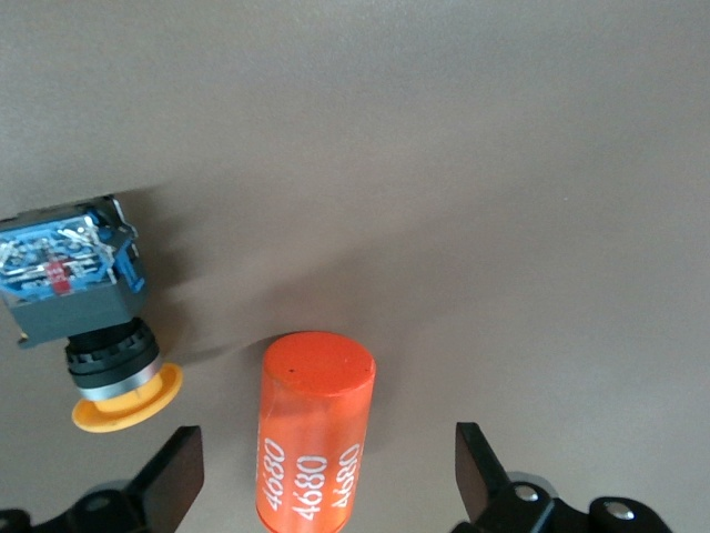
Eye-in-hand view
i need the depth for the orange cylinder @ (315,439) around 16.3 centimetres
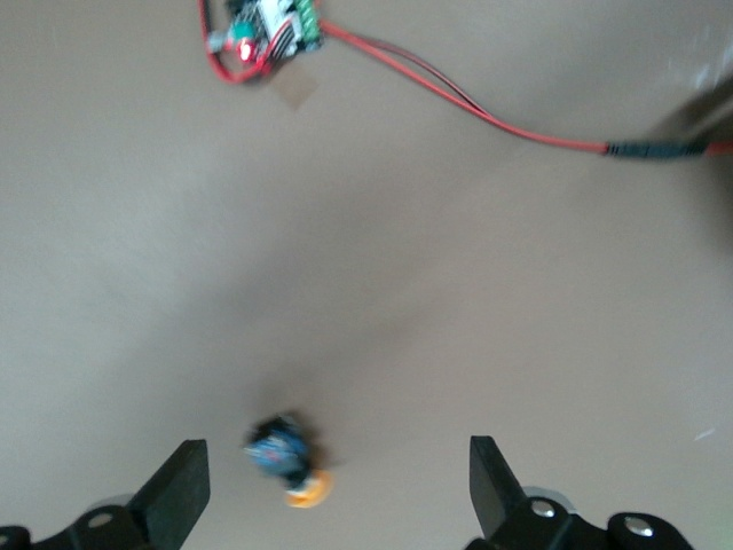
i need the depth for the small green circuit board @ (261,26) around 24.8 centimetres
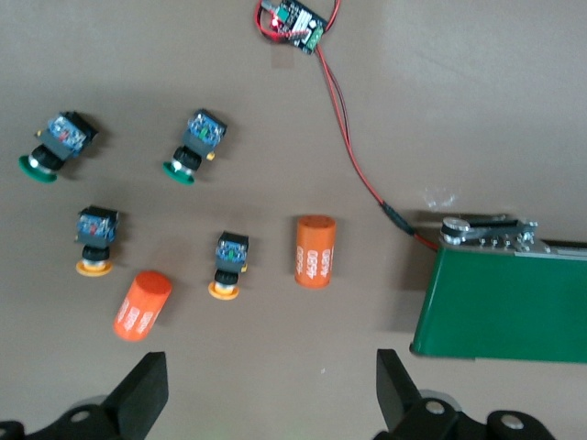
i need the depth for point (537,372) around 55.1 centimetres
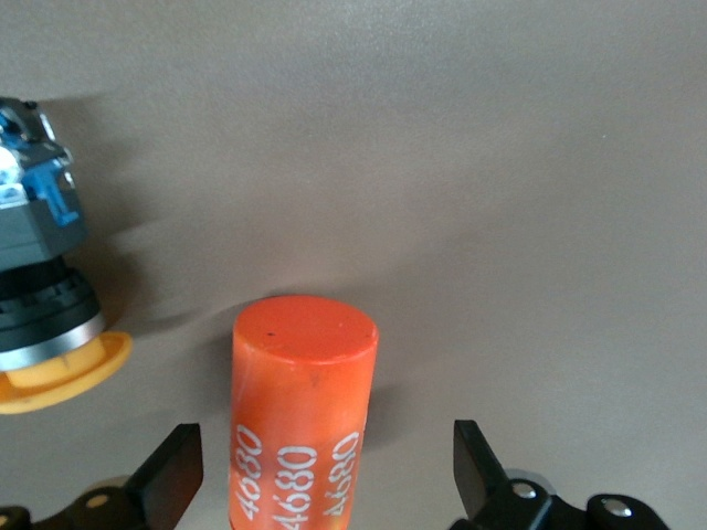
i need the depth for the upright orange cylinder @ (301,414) around 12.2 centimetres
